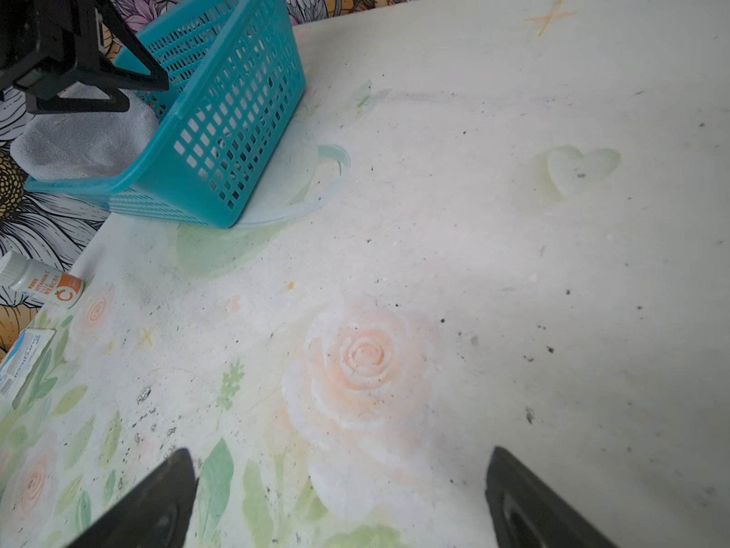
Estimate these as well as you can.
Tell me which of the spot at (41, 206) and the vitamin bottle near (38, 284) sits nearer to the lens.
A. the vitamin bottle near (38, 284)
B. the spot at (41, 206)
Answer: A. the vitamin bottle near (38, 284)
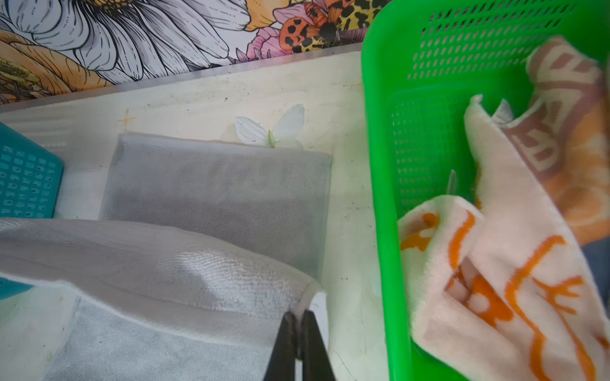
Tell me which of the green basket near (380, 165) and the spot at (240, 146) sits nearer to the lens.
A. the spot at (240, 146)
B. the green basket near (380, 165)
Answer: B. the green basket near (380, 165)
